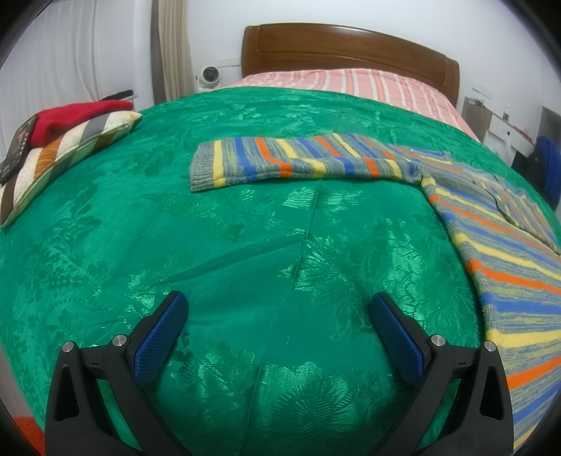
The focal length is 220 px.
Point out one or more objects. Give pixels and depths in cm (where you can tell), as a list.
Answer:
- green bedspread (245, 246): 12.4 cm
- striped pillow (67, 154)
- wooden headboard (351, 46)
- red garment (77, 116)
- striped sweater (491, 246)

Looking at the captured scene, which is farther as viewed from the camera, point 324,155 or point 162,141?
point 162,141

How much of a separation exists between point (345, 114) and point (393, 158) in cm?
25.7

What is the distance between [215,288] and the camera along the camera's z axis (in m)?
0.102

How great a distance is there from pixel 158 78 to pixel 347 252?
7.923 ft

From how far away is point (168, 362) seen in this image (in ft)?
0.236

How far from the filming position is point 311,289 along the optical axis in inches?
4.08

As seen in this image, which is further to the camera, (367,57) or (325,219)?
(367,57)

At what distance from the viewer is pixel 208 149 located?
228 millimetres

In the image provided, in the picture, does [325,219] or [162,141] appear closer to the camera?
[325,219]

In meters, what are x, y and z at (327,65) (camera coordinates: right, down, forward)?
(0.382, -1.258, 1.253)

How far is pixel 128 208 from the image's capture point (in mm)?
148

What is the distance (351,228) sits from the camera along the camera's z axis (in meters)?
0.137

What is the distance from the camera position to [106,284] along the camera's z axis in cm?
9.6

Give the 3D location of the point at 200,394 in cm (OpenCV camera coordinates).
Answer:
(-3.0, 6.5, 6.4)

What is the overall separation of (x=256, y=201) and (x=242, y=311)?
0.085 meters

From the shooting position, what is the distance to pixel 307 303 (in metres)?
0.098

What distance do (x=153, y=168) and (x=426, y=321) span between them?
27.0cm
